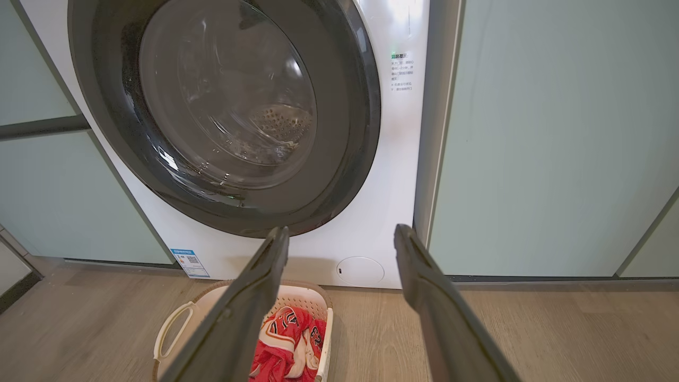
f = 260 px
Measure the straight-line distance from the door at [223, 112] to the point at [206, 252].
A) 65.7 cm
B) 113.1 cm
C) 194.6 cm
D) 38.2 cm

D)

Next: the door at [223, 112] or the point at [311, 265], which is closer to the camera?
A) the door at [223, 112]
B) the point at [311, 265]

A)

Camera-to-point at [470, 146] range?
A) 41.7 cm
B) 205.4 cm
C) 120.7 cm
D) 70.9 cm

A)

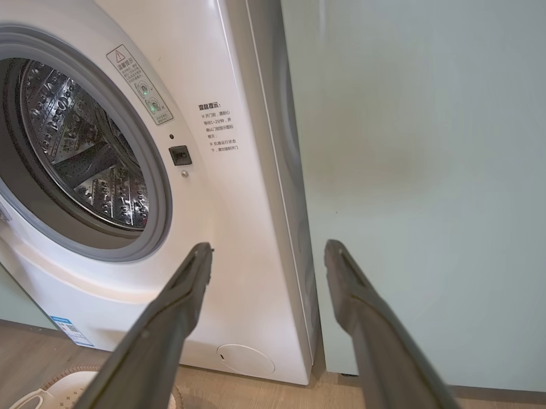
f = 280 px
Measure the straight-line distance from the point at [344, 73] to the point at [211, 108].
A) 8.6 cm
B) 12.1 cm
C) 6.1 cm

B)

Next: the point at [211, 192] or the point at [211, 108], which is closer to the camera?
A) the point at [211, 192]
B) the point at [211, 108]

B)

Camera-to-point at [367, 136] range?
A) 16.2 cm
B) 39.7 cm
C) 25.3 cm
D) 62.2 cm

C)

